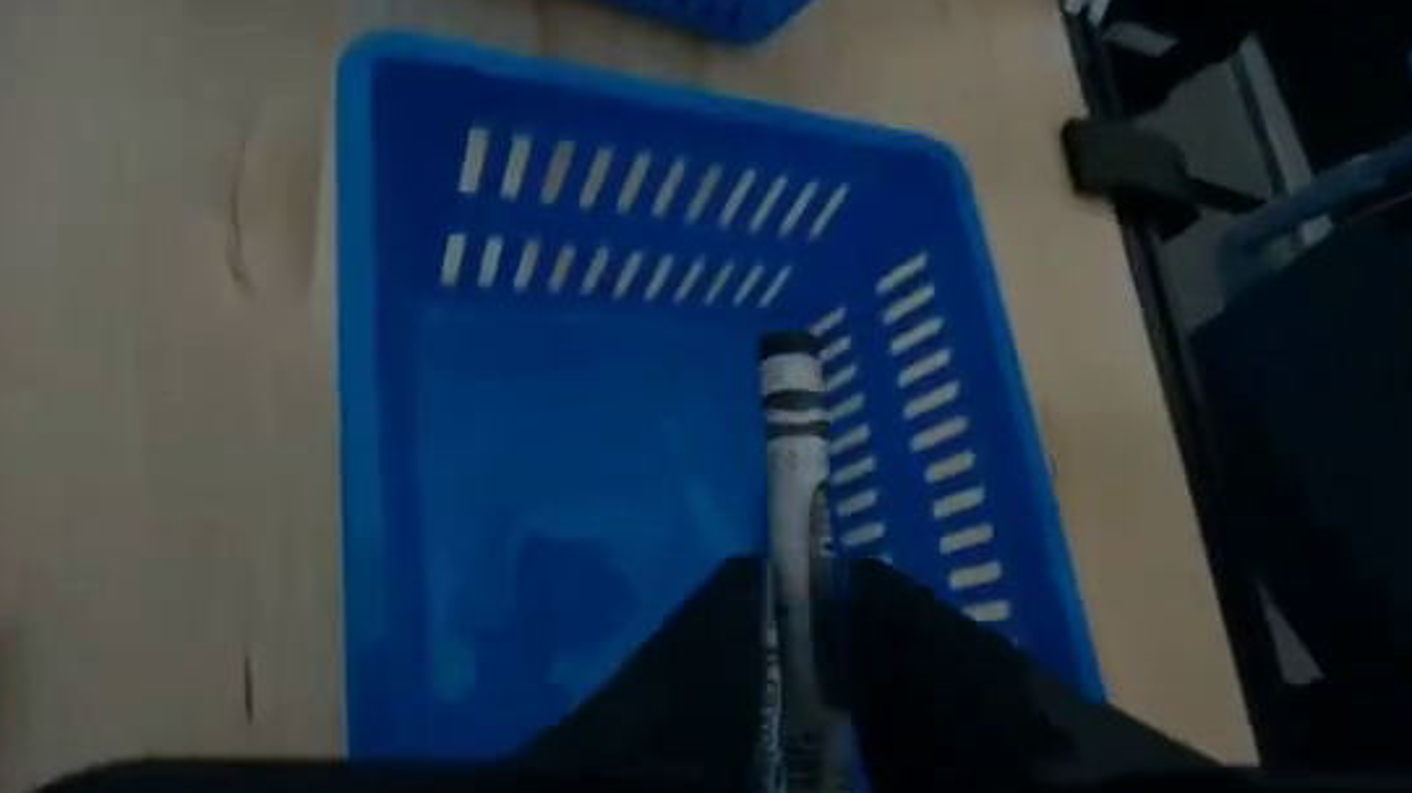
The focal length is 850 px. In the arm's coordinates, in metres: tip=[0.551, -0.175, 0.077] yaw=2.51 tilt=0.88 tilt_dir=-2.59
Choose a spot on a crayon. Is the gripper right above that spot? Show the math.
Crayon: pixel (792, 376)
Going straight down, the gripper lands at: (809, 598)
Gap right in the picture ~ -0.007 m
Gap up in the picture ~ 0.026 m
Picture right, in the arm's axes = (cos(yaw), sin(yaw)) = (cos(2.51), sin(2.51)) = (-0.807, 0.590)
Picture up, in the arm's axes = (-sin(yaw), cos(yaw)) = (-0.590, -0.807)
Move = gap right * picture right + gap up * picture up = -0.007 * (-0.807, 0.590) + 0.026 * (-0.590, -0.807) = (-0.010, -0.025) m
Target = tip + move = (0.551, -0.175) + (-0.010, -0.025) = (0.541, -0.200) m
Distance to move = sqrt((-0.010)**2 + (-0.025)**2) = 0.027 m
Lined up (within 0.02 m)? 0.027 >= 0.02, so no
